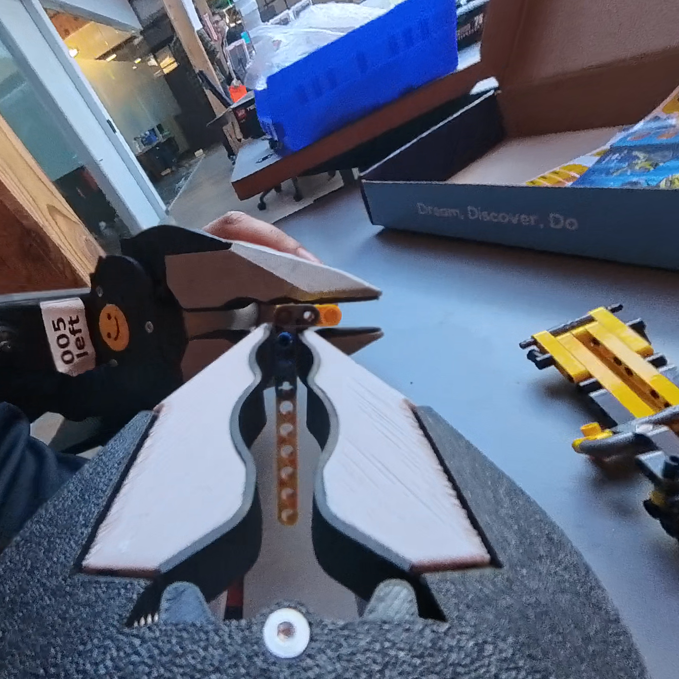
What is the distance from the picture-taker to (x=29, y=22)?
3679 mm

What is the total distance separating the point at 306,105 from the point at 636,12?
0.368 metres

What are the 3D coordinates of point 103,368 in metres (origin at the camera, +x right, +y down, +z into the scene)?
(-0.138, 0.017, 0.219)

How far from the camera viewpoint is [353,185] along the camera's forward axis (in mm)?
676

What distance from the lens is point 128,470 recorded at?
73 millimetres

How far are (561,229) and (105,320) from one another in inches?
12.45

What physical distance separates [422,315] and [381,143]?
450 mm

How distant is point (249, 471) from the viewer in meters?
0.076

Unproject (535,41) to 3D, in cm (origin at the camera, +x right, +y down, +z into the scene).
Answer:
(21.1, -33.0, 52.1)

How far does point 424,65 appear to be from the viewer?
0.643 meters

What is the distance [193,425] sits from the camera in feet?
0.282

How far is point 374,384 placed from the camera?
0.106 metres

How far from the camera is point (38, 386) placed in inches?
6.75
